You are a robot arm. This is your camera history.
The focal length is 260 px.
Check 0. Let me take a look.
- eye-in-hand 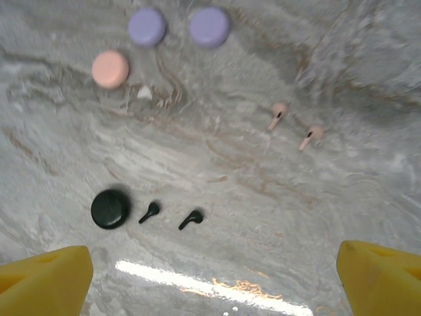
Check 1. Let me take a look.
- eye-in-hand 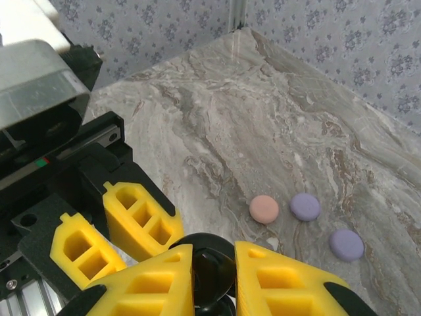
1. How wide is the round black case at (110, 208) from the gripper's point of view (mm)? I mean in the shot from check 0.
46 mm
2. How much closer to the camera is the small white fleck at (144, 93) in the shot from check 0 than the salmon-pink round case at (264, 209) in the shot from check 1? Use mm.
96 mm
